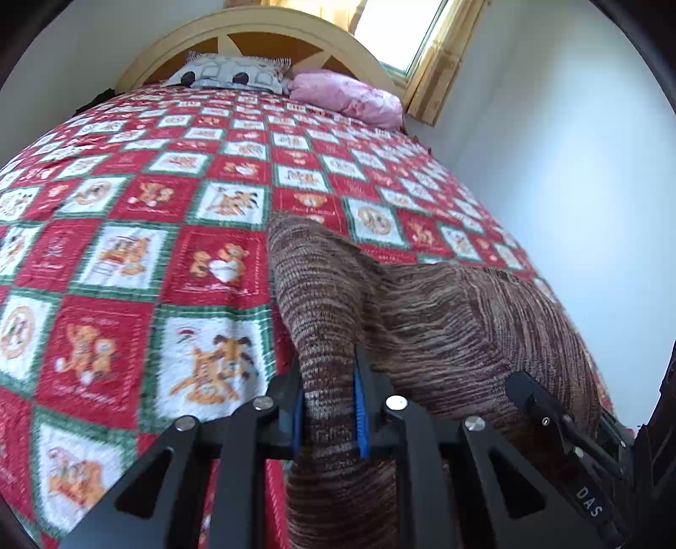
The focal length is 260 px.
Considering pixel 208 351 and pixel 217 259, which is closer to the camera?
pixel 208 351

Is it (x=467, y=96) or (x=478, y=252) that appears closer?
(x=478, y=252)

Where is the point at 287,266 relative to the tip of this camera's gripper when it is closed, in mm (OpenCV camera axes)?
(-21, -45, 0)

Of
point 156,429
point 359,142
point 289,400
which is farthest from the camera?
point 359,142

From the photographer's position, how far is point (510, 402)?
0.379 feet

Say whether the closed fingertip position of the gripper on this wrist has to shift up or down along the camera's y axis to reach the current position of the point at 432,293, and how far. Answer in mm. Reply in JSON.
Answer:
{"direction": "up", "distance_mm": 31}

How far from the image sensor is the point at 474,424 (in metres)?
0.061

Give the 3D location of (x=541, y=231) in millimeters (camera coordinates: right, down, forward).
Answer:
(1268, -337, 1132)

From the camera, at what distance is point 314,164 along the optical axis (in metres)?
0.428

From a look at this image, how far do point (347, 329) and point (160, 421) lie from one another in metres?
0.125

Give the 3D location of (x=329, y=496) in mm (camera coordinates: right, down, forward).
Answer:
(0, 76, 71)

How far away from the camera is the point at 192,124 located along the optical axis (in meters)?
0.435

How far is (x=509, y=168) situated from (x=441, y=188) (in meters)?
1.259

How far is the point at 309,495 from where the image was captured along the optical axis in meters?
0.071

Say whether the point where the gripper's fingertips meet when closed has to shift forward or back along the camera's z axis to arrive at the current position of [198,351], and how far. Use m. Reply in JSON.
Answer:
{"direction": "forward", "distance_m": 0.025}

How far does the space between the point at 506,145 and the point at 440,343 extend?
76.95 inches

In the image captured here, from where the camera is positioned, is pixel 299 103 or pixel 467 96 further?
pixel 467 96

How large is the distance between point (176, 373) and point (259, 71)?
132.3 cm

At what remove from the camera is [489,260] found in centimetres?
42.8

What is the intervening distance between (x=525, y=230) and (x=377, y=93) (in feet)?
3.879

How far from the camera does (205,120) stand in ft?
1.545

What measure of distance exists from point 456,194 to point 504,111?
1486 mm

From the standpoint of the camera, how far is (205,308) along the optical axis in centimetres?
17.9

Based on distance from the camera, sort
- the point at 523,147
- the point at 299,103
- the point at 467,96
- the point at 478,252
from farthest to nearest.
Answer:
the point at 467,96
the point at 523,147
the point at 299,103
the point at 478,252

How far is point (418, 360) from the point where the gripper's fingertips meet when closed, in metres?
0.051

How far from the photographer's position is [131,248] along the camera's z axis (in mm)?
182

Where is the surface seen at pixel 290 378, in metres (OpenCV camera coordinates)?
(-0.014, 0.034, 0.090)
